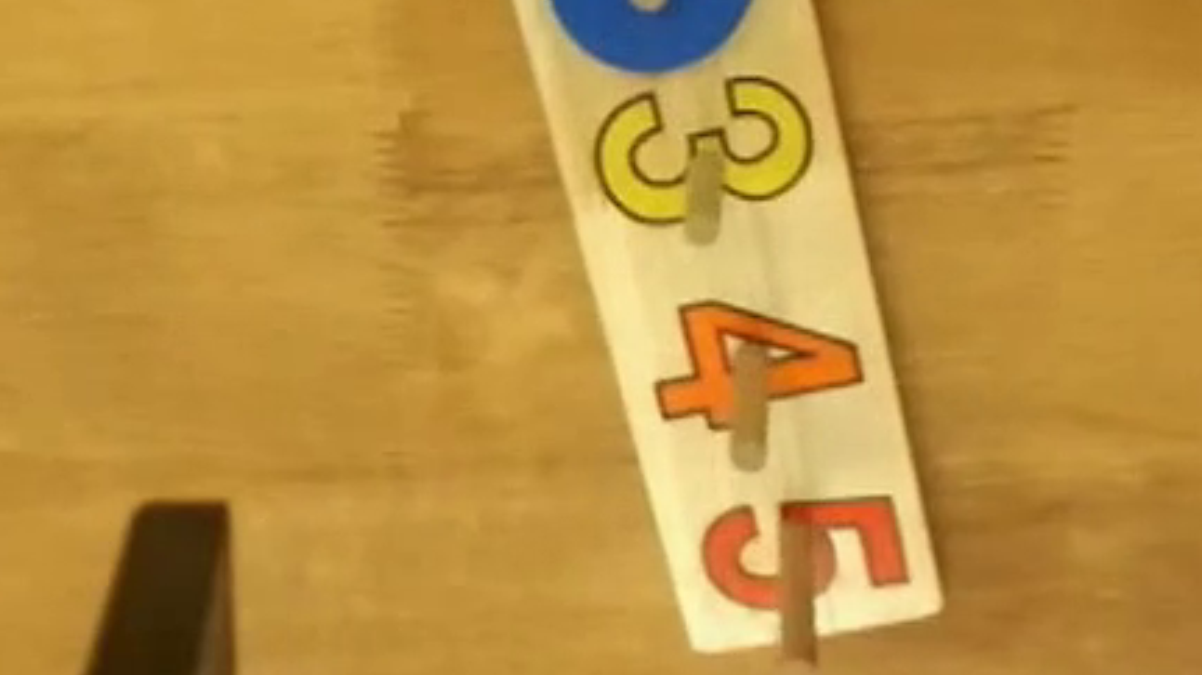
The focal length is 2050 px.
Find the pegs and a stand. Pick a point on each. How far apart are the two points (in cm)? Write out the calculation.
Pegs: pixel (748, 405), depth ≈ 41.6 cm
Stand: pixel (785, 260), depth ≈ 40.6 cm
Offset across the image ≈ 3.0 cm
Depth offset = 41.6 - 40.6 = 1.0 cm
Distance = √(offset across the image² + depth offset²) = √(3.0² + 1.0²) = 3.2 cm
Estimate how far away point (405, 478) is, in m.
0.45
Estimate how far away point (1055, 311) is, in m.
0.41
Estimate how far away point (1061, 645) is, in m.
0.44
